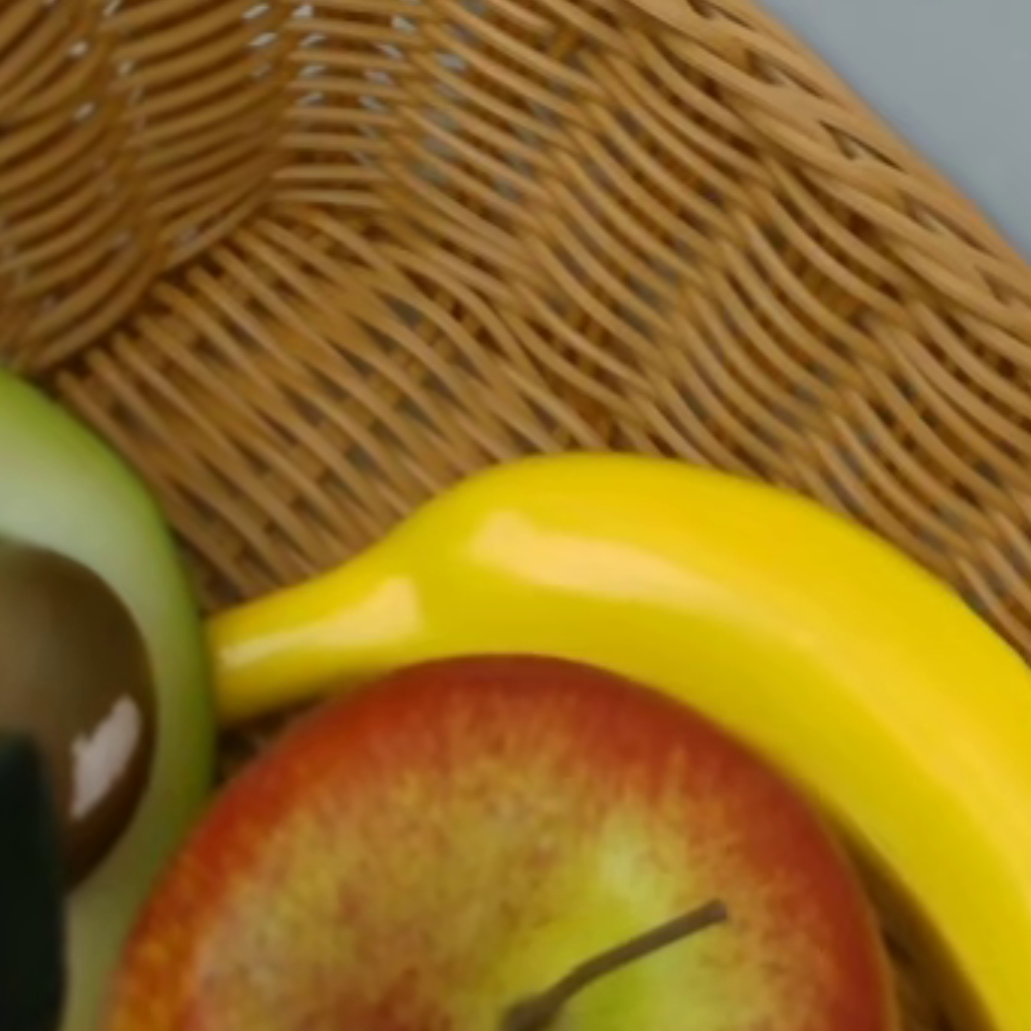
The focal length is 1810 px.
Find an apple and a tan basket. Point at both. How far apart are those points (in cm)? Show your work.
Apple: pixel (498, 857), depth ~ 16.7 cm
Tan basket: pixel (312, 119), depth ~ 24.4 cm
Offset across the image ~ 8.5 cm
Depth offset = 24.4 - 16.7 = 7.7 cm
Total distance = sqrt(offset across the image**2 + depth offset**2) = sqrt(8.5**2 + 7.7**2) = 11.5 cm
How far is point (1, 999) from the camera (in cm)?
10.3
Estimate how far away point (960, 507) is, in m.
0.236
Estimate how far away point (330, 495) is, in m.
0.239
